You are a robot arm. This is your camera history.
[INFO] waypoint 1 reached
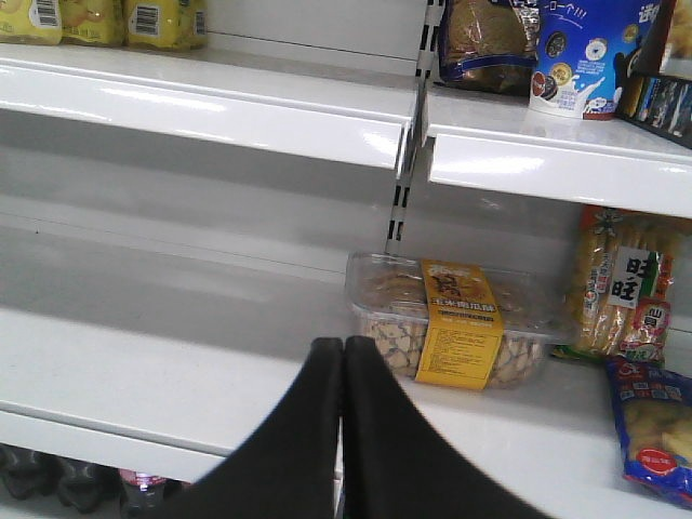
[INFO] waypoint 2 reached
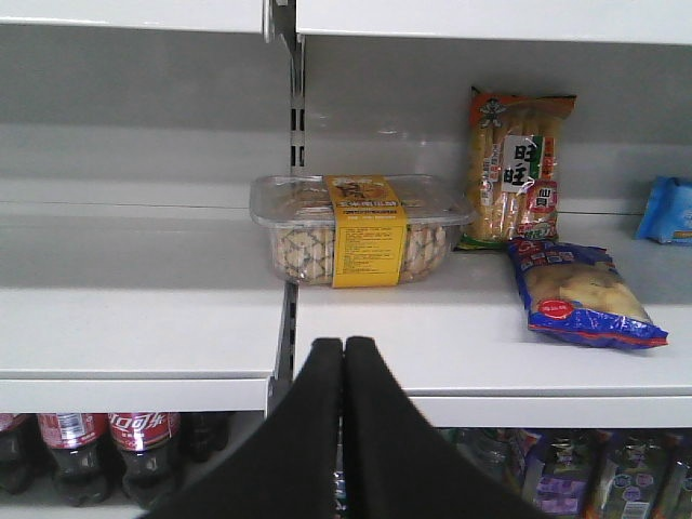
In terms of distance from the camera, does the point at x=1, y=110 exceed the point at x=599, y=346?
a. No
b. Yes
b. Yes
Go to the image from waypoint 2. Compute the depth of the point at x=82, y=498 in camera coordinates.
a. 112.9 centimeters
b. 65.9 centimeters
b. 65.9 centimeters
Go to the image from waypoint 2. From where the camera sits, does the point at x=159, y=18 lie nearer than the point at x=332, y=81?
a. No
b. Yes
b. Yes
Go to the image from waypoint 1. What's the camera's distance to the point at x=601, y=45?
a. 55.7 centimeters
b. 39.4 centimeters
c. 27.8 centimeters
b. 39.4 centimeters
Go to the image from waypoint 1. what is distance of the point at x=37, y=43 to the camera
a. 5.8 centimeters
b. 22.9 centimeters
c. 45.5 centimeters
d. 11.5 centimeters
c. 45.5 centimeters
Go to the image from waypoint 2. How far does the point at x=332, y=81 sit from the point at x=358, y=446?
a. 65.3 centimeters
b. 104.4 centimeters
a. 65.3 centimeters
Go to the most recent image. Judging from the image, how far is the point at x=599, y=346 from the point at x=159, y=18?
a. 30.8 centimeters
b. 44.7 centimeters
b. 44.7 centimeters
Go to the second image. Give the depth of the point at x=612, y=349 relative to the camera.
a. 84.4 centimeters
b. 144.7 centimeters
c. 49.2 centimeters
c. 49.2 centimeters
